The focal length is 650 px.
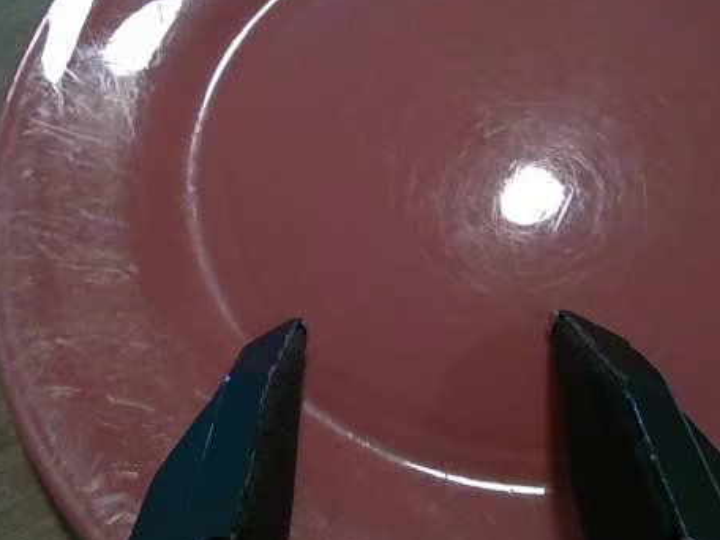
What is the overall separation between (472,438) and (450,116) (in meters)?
0.060

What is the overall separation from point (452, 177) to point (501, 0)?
4.4cm

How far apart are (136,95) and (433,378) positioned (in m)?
0.080

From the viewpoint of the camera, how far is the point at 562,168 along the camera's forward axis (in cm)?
11.8

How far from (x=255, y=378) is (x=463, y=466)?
0.037 meters

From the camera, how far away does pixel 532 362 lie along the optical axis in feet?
0.349

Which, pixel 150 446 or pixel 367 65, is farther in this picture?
pixel 367 65

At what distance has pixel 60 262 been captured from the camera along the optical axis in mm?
111

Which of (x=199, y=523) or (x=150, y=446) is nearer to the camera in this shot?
(x=199, y=523)

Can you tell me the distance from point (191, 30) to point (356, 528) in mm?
102

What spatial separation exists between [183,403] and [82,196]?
43 mm

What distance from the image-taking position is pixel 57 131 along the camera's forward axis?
0.399 feet

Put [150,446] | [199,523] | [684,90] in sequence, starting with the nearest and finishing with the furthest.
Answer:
[199,523], [150,446], [684,90]

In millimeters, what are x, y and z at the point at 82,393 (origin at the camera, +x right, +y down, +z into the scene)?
(-43, 19, 100)

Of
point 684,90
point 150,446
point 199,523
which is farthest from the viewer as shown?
point 684,90

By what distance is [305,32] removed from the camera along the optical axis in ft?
0.443

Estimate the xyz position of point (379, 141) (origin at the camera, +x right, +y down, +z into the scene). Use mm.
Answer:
(4, -25, 123)

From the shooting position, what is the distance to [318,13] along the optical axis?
0.137 m

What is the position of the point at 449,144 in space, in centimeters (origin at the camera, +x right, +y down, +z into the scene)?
(1.7, -2.4, 12.1)

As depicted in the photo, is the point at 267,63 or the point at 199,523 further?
the point at 267,63

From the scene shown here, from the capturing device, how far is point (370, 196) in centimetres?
11.9

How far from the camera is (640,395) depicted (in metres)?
0.081

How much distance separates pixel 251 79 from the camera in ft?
0.433
